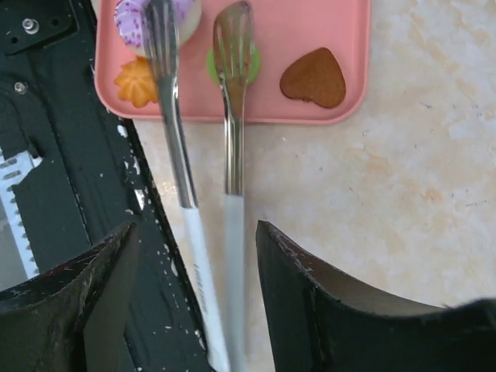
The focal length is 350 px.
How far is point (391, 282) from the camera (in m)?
0.28
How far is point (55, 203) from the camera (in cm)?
30.1
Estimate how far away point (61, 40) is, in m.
0.31
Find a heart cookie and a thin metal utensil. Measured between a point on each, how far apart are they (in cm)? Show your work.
Heart cookie: pixel (312, 81), depth: about 27.4 cm
Thin metal utensil: pixel (233, 25), depth: about 26.8 cm
Offset across the image: about 7.5 cm
Depth offset = 27.4 - 26.8 = 0.6 cm
Distance = sqrt(offset across the image^2 + depth offset^2) = sqrt(7.5^2 + 0.6^2) = 7.5 cm
